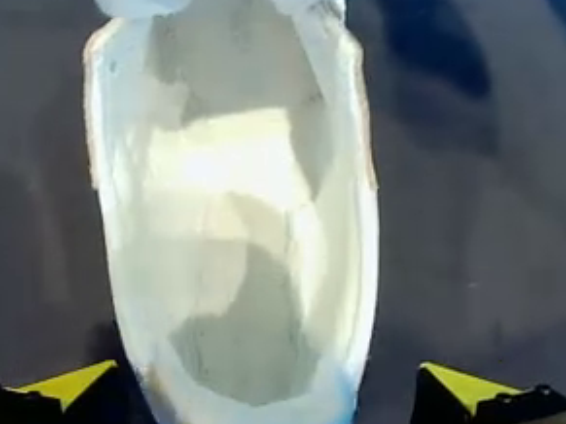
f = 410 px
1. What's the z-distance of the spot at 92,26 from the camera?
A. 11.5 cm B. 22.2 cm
B
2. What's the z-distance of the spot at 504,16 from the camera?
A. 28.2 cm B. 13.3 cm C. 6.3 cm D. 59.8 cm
A
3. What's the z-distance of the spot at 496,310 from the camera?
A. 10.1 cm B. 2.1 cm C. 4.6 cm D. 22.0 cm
D
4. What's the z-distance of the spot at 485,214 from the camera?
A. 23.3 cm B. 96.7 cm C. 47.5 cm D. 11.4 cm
A
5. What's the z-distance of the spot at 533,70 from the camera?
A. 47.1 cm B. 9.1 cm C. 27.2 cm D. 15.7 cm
C
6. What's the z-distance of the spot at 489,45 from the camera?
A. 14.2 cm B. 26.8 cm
B
